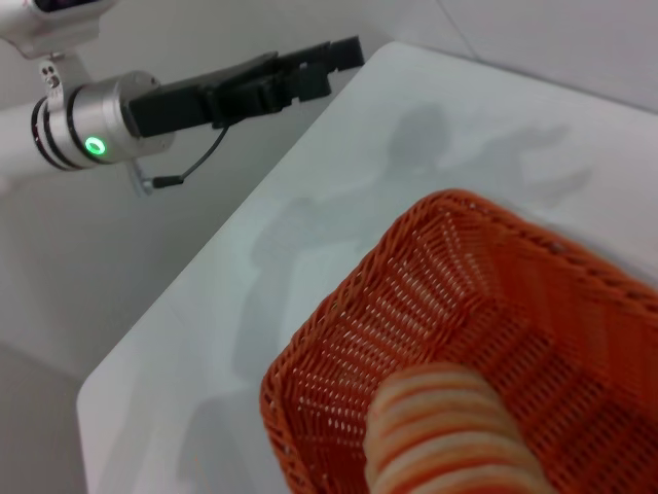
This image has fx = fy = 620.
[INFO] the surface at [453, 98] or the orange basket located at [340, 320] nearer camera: The orange basket located at [340, 320]
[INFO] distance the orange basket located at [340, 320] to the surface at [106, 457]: 33cm
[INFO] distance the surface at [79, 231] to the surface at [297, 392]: 54cm
